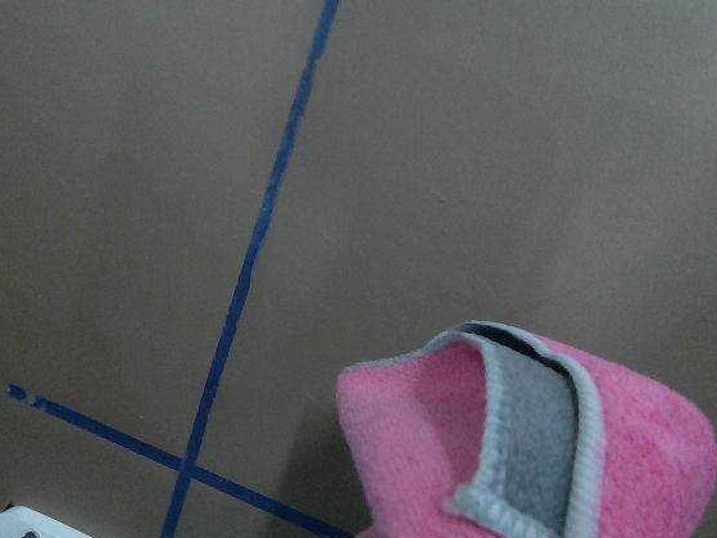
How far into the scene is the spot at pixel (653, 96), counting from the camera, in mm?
340 millimeters.
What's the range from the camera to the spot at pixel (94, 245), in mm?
425 millimeters.
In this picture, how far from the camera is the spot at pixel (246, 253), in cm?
39.9 centimeters.
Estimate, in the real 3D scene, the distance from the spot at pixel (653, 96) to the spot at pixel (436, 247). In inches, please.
5.9 inches.
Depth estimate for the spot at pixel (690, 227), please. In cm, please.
33.9 centimeters.
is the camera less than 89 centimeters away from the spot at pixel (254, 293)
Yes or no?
Yes.
